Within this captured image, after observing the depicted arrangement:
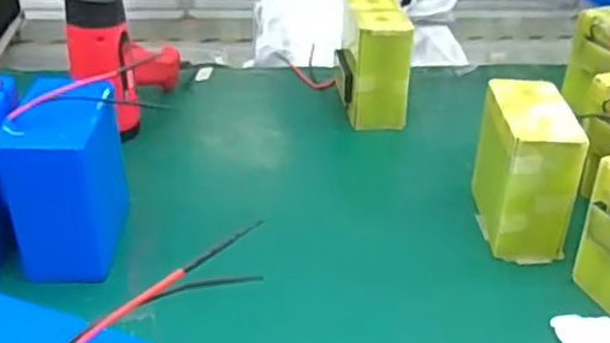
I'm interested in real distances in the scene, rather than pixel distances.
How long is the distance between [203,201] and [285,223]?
0.359ft

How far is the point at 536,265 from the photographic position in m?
0.739

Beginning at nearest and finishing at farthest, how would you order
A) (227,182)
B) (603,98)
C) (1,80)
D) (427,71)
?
(1,80), (603,98), (227,182), (427,71)

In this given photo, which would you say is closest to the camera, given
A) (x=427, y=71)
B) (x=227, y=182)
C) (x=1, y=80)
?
(x=1, y=80)

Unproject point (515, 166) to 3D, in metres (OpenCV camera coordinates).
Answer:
(0.204, -0.005, 0.690)

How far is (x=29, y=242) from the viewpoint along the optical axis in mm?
677

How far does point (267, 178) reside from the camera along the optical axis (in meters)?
0.942

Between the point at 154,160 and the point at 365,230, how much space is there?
29.1 cm

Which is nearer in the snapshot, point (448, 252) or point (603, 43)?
point (448, 252)

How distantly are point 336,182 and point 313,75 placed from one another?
242mm

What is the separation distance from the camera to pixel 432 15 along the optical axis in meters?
1.339

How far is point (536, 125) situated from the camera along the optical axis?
0.702 meters

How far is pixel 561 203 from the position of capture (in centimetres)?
71.5

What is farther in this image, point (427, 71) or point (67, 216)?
point (427, 71)

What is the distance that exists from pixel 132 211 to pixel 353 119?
0.319 metres

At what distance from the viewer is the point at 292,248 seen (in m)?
0.773

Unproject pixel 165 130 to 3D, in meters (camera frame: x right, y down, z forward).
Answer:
(-0.182, -0.053, 0.989)

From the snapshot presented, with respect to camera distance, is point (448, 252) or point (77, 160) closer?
point (77, 160)

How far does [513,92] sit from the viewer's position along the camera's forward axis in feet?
2.484

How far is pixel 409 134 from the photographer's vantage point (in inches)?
40.56

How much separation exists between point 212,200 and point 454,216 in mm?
288

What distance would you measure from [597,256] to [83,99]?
504mm

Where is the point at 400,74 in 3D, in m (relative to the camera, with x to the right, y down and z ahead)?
(0.124, -0.127, 0.945)
